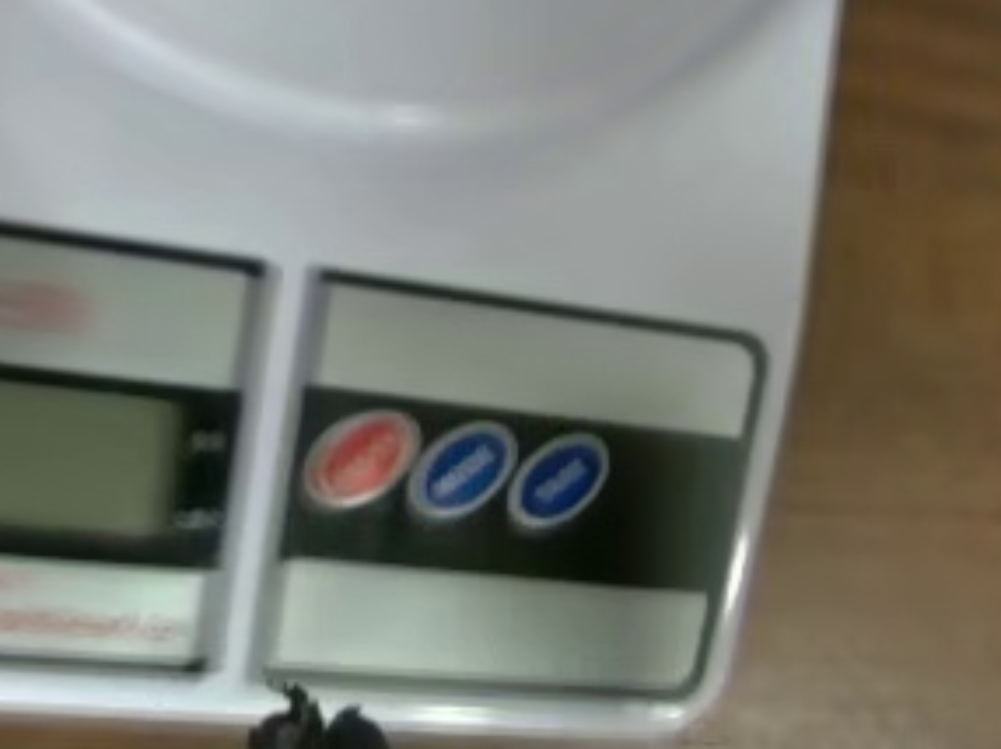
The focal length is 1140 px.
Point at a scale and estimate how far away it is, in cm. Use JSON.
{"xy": [218, 166], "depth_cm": 14.3}
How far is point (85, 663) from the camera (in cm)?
14.7
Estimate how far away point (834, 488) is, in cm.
19.3
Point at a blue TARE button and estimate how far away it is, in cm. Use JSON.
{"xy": [561, 477], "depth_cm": 16.0}
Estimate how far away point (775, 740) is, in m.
0.191
